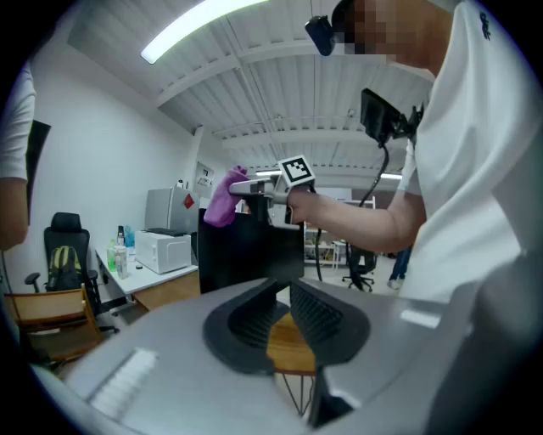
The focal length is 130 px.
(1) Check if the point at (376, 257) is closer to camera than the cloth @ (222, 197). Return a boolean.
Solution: false
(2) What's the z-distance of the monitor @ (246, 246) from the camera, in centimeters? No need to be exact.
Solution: 42 cm
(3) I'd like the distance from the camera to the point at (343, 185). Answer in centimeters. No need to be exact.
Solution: 336 cm
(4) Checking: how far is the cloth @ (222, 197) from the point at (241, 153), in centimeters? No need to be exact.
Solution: 299 cm
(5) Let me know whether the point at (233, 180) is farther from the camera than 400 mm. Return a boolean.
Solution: false
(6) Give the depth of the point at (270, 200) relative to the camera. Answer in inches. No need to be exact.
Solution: 11 in
